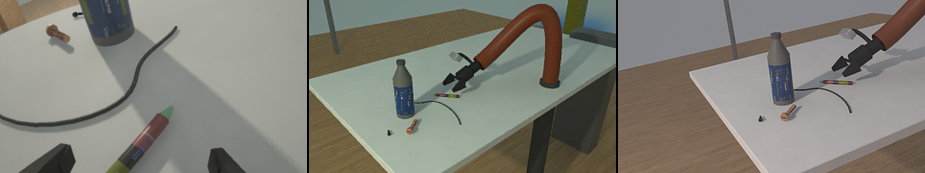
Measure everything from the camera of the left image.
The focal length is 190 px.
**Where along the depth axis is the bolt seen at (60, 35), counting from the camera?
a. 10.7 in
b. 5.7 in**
a

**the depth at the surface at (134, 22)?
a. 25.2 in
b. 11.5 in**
b

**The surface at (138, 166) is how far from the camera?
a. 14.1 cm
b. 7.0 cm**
a

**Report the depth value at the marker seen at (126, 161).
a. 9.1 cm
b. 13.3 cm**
b

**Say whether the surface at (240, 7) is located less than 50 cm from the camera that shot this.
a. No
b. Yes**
b

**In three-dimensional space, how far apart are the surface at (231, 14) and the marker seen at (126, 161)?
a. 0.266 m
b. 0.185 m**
a

